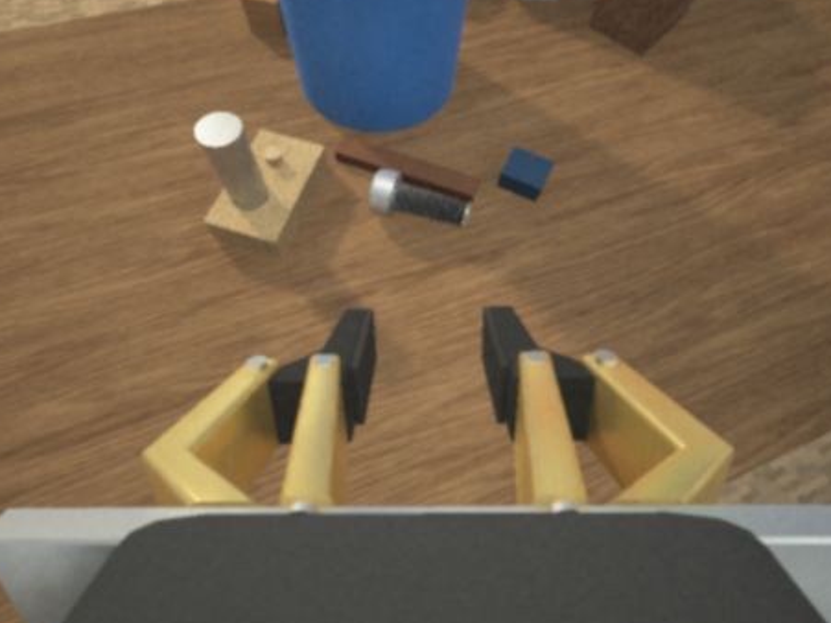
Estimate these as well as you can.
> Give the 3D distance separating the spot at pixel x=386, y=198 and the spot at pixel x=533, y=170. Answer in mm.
111
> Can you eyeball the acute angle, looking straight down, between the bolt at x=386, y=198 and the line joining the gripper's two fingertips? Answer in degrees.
18
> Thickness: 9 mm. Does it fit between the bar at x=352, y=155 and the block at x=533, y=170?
Yep.
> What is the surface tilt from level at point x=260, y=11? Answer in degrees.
90
